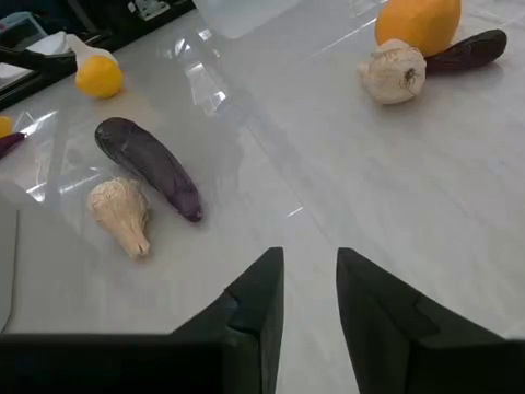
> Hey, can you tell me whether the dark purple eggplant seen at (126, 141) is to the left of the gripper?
yep
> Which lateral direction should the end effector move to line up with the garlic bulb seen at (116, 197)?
left
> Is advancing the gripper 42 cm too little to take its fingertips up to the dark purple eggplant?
nope
